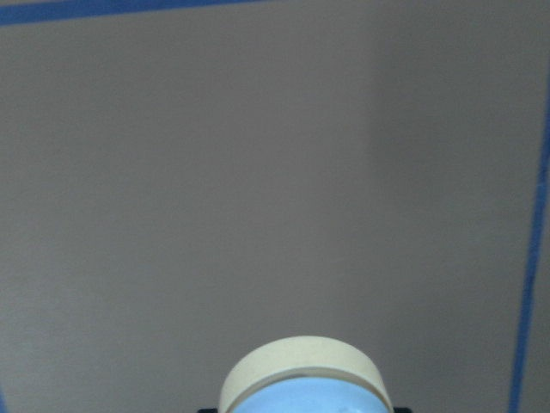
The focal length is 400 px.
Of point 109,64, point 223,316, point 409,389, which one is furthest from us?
point 409,389

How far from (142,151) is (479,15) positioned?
236mm

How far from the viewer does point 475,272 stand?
12.24 inches

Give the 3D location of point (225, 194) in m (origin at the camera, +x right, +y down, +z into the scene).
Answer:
(-0.034, -0.009, 0.274)

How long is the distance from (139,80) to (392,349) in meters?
0.275

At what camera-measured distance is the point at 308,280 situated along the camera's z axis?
0.299m

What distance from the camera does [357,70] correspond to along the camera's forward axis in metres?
0.259

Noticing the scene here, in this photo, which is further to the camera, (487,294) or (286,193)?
(487,294)

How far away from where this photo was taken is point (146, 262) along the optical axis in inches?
11.09

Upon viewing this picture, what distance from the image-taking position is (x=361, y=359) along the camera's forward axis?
0.450 feet

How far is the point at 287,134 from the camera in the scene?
267 mm

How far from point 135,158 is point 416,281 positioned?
22.4 centimetres

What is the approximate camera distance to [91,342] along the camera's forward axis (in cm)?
29.5

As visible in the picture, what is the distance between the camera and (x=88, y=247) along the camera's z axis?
274mm

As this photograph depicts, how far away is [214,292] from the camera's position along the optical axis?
294 millimetres

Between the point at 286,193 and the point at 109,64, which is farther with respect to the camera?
the point at 286,193

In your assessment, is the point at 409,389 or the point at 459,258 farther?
the point at 409,389

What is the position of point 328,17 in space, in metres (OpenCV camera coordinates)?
(0.034, -0.119, 0.249)

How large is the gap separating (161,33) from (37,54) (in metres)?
0.075

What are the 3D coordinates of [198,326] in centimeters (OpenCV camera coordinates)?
(-5.7, 8.9, 30.0)

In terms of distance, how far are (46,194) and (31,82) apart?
70 millimetres

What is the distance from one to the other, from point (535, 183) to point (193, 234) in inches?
9.98

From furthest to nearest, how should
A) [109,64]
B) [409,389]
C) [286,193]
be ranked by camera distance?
[409,389] → [286,193] → [109,64]
